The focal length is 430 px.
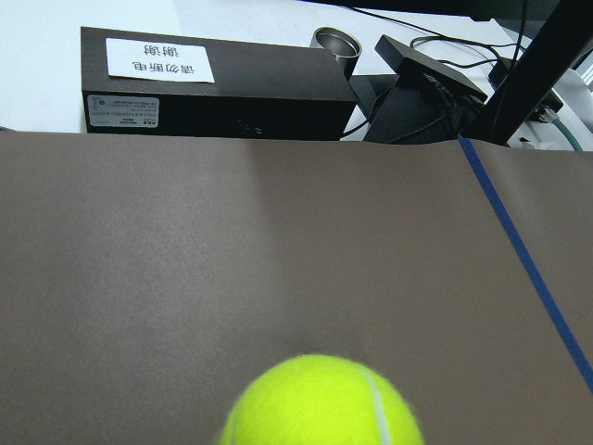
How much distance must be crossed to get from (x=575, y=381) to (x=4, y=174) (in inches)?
12.83

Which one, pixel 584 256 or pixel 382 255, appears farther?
pixel 584 256

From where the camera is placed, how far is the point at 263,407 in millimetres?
139

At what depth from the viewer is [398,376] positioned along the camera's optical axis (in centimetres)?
21.0

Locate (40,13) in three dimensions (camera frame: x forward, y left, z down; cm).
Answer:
(45.1, 27.2, -22.0)

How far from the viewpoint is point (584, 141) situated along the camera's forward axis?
0.60 metres

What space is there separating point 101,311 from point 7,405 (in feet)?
0.15

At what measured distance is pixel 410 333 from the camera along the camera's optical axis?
0.23m

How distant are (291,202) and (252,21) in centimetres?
39.9

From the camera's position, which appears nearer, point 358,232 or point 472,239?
point 358,232

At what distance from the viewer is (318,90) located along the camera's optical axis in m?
0.38

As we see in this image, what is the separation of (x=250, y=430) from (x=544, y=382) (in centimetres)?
18.0

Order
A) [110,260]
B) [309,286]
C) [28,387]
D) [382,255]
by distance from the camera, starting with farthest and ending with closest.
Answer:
1. [382,255]
2. [309,286]
3. [110,260]
4. [28,387]

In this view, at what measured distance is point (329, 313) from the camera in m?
0.22

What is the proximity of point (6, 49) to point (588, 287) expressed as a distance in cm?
53.0

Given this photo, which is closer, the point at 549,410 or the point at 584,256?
the point at 549,410

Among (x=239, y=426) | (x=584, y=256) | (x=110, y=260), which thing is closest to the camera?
(x=239, y=426)

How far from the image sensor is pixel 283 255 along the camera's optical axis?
23.4 cm

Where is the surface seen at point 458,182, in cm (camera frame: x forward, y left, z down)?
(31.5, -11.9, -2.9)

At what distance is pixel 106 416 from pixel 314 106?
0.926 ft

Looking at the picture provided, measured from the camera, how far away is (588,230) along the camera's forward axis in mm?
326

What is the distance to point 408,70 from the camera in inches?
19.38

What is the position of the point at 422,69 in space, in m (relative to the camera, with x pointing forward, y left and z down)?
(0.492, -0.145, -0.175)
